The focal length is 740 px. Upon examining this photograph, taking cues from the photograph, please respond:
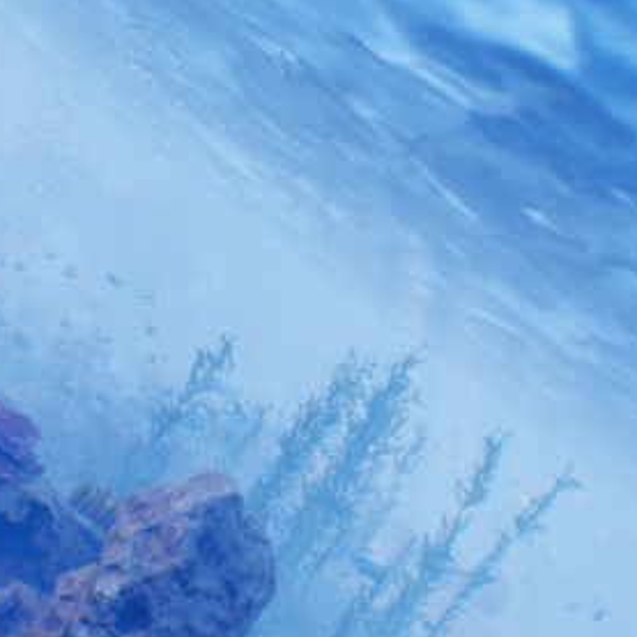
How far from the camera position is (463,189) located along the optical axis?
781 inches

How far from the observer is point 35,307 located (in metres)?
35.4

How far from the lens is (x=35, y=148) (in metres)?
42.3

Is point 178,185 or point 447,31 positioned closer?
point 447,31

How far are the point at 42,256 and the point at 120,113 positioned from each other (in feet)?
54.9

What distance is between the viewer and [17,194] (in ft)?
139

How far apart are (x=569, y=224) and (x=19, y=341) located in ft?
48.8

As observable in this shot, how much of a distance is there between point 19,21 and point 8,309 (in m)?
18.2

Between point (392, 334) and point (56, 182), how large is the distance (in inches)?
1102

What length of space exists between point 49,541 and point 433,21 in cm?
1060

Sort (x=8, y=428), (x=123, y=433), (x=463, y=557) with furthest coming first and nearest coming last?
(x=463, y=557) → (x=123, y=433) → (x=8, y=428)

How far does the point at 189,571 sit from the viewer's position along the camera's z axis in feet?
28.0

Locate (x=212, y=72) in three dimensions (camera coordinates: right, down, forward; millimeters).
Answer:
(-3731, -8417, 24461)

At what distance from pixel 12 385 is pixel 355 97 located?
13233mm

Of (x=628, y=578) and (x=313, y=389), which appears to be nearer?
(x=628, y=578)

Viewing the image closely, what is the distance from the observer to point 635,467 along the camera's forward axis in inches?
1637

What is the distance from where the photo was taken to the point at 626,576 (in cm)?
5116

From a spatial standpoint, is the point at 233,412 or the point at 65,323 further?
the point at 65,323

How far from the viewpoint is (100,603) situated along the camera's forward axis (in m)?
8.00

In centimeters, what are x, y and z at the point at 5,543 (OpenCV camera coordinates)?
(-432, 307, 972)

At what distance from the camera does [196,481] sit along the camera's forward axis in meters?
9.27

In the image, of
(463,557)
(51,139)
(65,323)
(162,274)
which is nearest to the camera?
(65,323)

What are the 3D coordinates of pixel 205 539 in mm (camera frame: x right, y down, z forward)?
(-1413, 2633, 8842)
